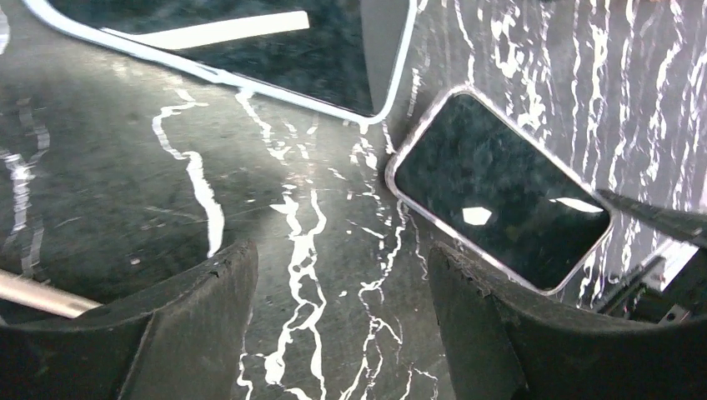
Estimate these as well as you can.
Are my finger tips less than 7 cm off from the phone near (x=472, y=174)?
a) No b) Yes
a)

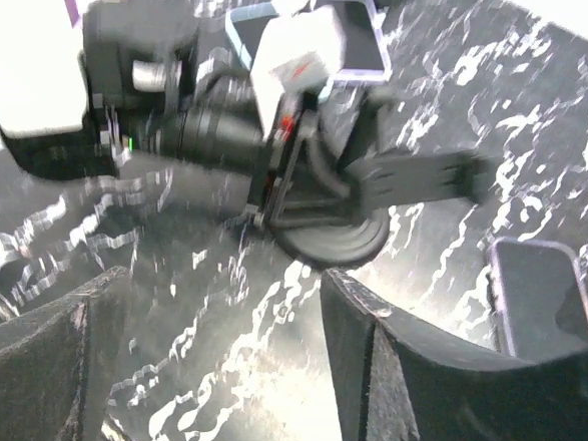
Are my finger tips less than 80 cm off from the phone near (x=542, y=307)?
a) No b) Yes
b)

